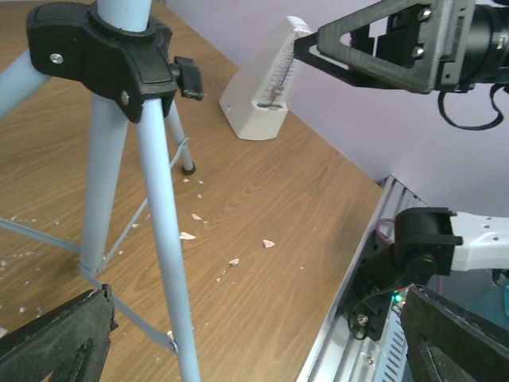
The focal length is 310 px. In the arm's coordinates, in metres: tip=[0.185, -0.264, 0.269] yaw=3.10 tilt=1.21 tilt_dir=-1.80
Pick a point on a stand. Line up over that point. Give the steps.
Stand: pixel (106, 45)
Going straight down, the gripper lands: below the image
Gap right in the image ≈ -0.070 m
Gap up in the image ≈ 0.086 m
Image right, in the arm's axes = (cos(yaw), sin(yaw)) = (cos(3.10), sin(3.10)) = (-0.999, 0.042)
Image up, in the arm's axes = (-sin(yaw), cos(yaw)) = (-0.042, -0.999)
Move = gap right * image right + gap up * image up = -0.070 * (-0.999, 0.042) + 0.086 * (-0.042, -0.999) = (0.066, -0.089) m
Target = tip + move = (0.185, -0.264) + (0.066, -0.089) = (0.251, -0.353) m
Distance to move = sqrt(0.066^2 + (-0.089)^2) = 0.111 m
Already lined up (within 0.02 m)? 0.111 >= 0.02, so no
